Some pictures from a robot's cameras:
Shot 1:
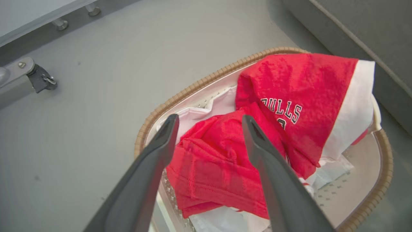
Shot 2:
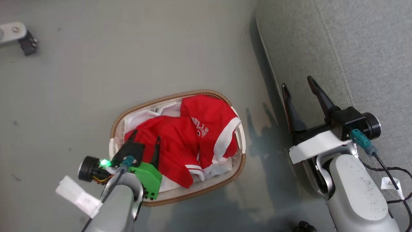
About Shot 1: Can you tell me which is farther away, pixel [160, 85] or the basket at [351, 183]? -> pixel [160, 85]
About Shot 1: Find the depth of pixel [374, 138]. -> about 199 millimeters
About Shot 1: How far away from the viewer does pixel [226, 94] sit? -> about 268 millimeters
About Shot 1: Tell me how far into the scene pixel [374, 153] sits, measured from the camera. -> about 197 millimeters
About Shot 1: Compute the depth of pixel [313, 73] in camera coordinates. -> about 198 millimeters
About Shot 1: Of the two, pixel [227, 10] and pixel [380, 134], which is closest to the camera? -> pixel [380, 134]
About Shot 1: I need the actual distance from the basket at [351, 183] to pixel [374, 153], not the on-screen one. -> about 49 millimeters
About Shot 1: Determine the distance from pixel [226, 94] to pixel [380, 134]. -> about 214 millimeters
